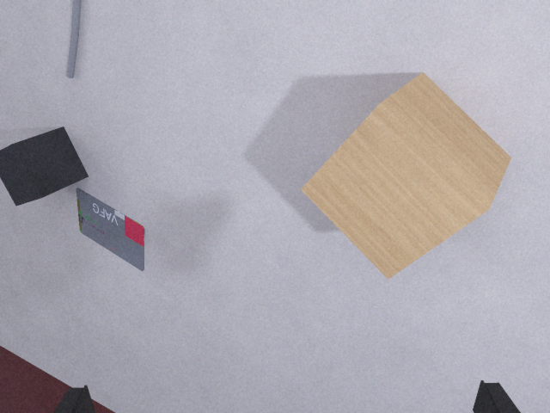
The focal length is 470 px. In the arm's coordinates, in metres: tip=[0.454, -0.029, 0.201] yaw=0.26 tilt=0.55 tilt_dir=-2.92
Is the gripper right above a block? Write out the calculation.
Block: at (409, 176)
Spot straight below the gripper: (413, 213)
Gap right in the image ≈ -0.004 m
Gap up in the image ≈ 0.017 m
Image right, in the arm's axes = (cos(yaw), sin(yaw)) = (cos(0.26), sin(0.26)) = (0.966, 0.257)
Image up, in the arm's axes = (-sin(yaw), cos(yaw)) = (-0.257, 0.966)
Move = gap right × image right + gap up × image up = -0.004 × (0.966, 0.257) + 0.017 × (-0.257, 0.966) = (-0.008, 0.015) m
Target = tip + move = (0.454, -0.029) + (-0.008, 0.015) = (0.446, -0.014) m
Distance to move = √((-0.008)² + 0.015²) = 0.017 m
Lined up (within 0.02 m)? 0.017 < 0.02, so yes
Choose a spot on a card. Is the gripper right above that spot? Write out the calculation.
Card: at (111, 229)
Spot straight below the gripper: (413, 213)
Gap right in the image ≈ -0.287 m
Gap up in the image ≈ -0.124 m
Image right, in the arm's axes = (cos(yaw), sin(yaw)) = (cos(0.26), sin(0.26)) = (0.966, 0.257)
Image up, in the arm's axes = (-sin(yaw), cos(yaw)) = (-0.257, 0.966)
Move = gap right × image right + gap up × image up = -0.287 × (0.966, 0.257) + (-0.124) × (-0.257, 0.966) = (-0.245, -0.194) m
Target = tip + move = (0.454, -0.029) + (-0.245, -0.194) = (0.209, -0.223) m
Distance to move = √((-0.245)² + (-0.194)²) = 0.313 m
Lined up (within 0.02 m)? 0.313 ≥ 0.02, so no
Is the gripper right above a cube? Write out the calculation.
Cube: at (40, 166)
Spot straight below the gripper: (413, 213)
Gap right in the image ≈ -0.313 m
Gap up in the image ≈ -0.053 m, after correcting for the viewing angle (in raw pixels, the point is above the landing spot)
Image right, in the arm's axes = (cos(yaw), sin(yaw)) = (cos(0.26), sin(0.26)) = (0.966, 0.257)
Image up, in the arm's axes = (-sin(yaw), cos(yaw)) = (-0.257, 0.966)
Move = gap right × image right + gap up × image up = -0.313 × (0.966, 0.257) + (-0.053) × (-0.257, 0.966) = (-0.289, -0.132) m
Target = tip + move = (0.454, -0.029) + (-0.289, -0.132) = (0.165, -0.161) m
Distance to move = √((-0.289)² + (-0.132)²) = 0.318 m
Lined up (within 0.02 m)? 0.318 ≥ 0.02, so no
